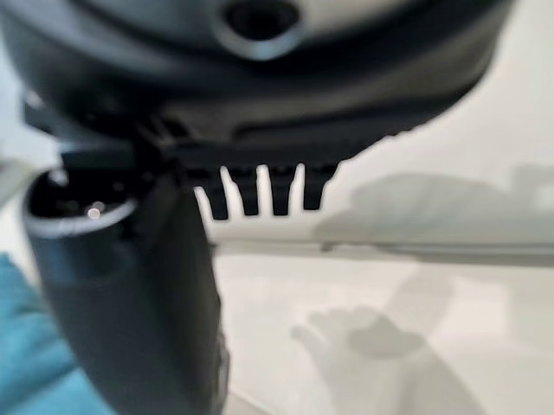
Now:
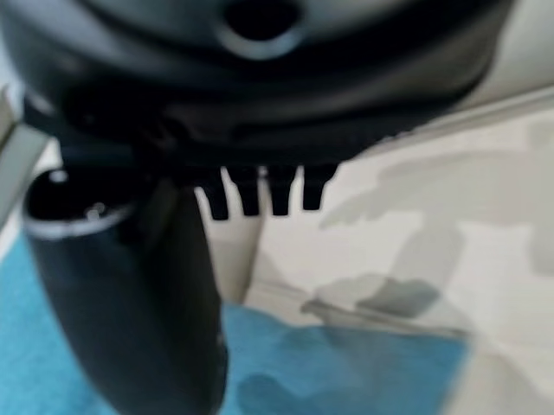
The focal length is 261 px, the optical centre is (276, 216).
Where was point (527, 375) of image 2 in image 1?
out of view
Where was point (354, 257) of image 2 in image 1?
[242, 337]
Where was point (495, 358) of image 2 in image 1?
out of view
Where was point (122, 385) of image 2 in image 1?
on the gripper
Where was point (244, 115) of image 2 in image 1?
on the gripper
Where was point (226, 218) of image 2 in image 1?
on the gripper
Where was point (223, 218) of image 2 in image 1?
on the gripper
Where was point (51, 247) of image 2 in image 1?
on the gripper
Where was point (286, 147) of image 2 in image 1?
on the gripper
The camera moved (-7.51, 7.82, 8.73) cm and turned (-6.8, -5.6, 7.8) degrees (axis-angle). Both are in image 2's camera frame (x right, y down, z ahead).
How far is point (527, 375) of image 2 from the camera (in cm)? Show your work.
In image 1: out of view, so can't triangulate
Depth by eye: about 15.3 cm
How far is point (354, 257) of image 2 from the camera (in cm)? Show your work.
In image 1: (242, 337)
Lens distortion: small
Corrected for the turn = (242, 337) rotated by (6.8, 5.6, -7.8) degrees = (282, 302)
Shift in x = 282 - 354 = -72 px
Pixels from centre = 282 - 276 = 6 px
Depth = (focal length * move right - pixels from centre * move ahead) / shift = (261 * (-7.51) - 6 * 8.73) / (-72) = (-1960.11 - 52.38) / (-72) = -2012.49 / (-72) = 28.0 cm
